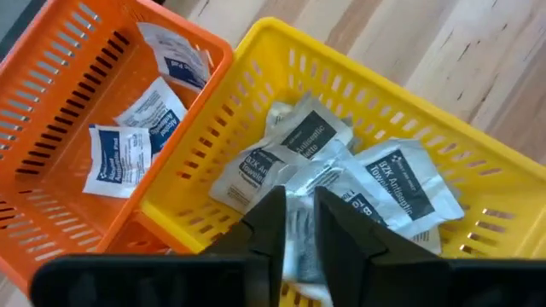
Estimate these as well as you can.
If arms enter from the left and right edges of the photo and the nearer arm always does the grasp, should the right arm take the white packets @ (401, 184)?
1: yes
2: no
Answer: 1
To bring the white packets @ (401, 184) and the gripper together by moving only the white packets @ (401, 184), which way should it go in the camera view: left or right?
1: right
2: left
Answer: 2
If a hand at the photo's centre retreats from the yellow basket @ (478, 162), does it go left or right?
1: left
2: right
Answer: 1
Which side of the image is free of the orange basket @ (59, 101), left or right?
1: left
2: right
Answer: 2
